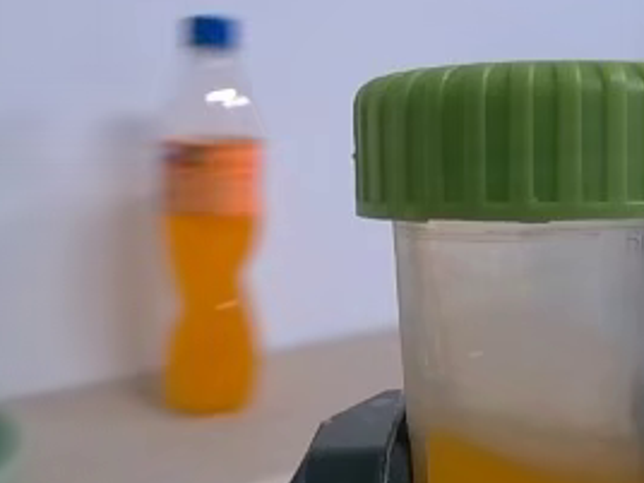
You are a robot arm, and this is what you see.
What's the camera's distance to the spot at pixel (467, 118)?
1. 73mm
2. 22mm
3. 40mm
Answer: 1
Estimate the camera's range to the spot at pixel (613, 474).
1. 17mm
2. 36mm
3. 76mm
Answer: 3
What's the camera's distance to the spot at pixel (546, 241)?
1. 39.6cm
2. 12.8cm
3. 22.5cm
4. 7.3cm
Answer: 4
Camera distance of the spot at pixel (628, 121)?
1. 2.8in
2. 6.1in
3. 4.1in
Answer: 1
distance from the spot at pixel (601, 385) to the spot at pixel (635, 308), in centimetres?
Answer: 0.7cm
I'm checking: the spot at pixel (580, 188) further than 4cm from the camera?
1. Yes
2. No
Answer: 1
